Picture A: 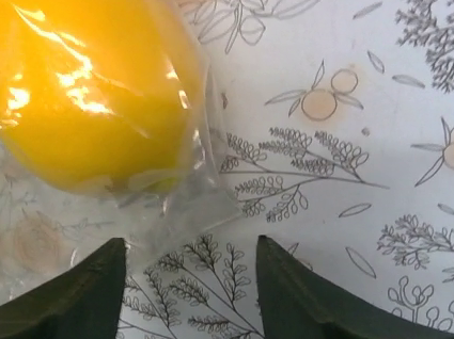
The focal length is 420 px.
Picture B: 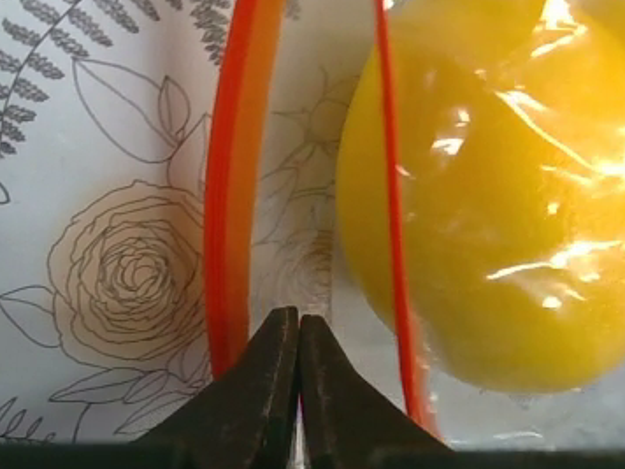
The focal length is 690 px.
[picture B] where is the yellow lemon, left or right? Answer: right
